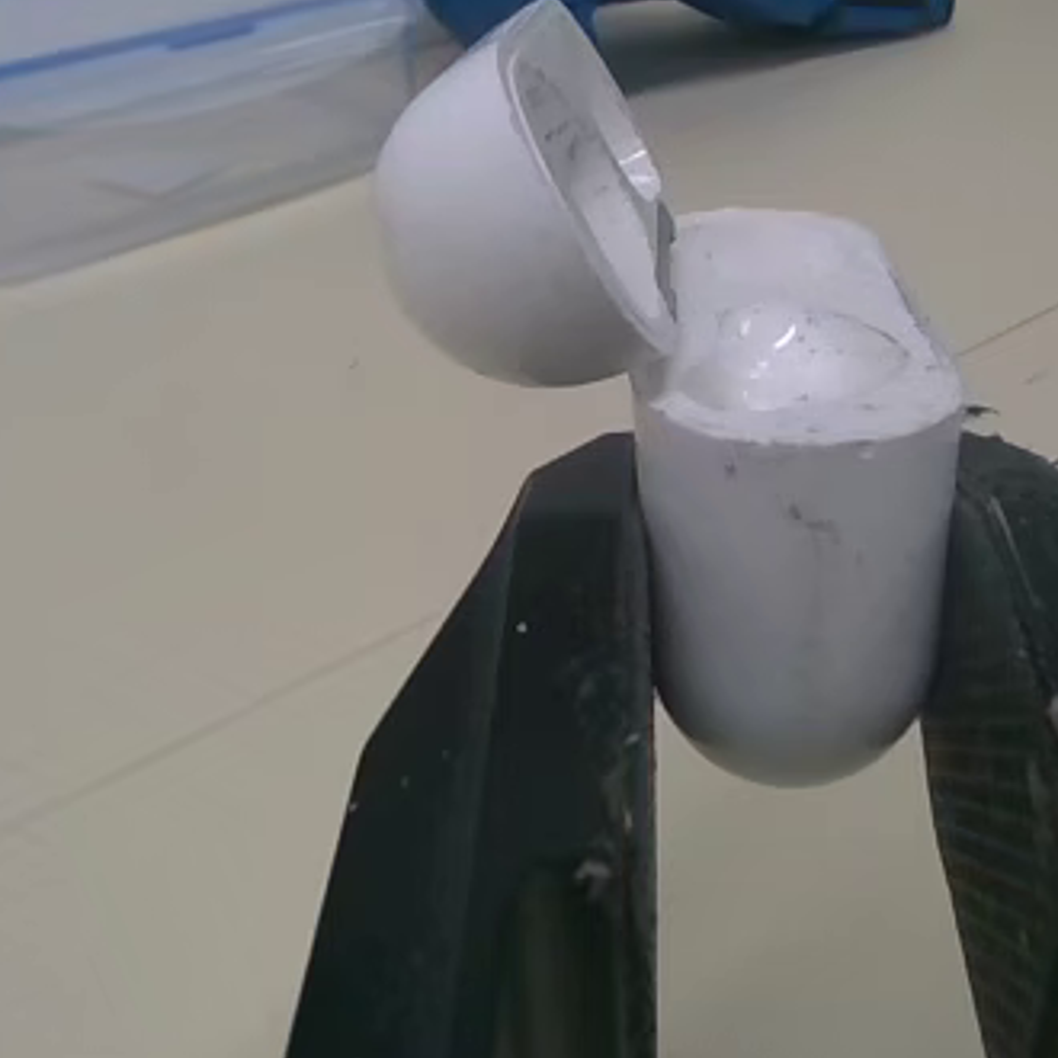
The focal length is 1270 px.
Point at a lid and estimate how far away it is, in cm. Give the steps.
Position in the image: (527, 222)
Endpoints: (459, 63), (585, 378)
Apparent size = √((585 - 459)² + (378 - 63)²) = 339 px
Physical size ≈ 2.0 cm
Depth = focal length · physical size / apparent size = 1270 · 2.0 / 339 = 7.5 cm
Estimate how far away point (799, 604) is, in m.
0.075
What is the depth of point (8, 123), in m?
0.400
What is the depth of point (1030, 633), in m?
0.068
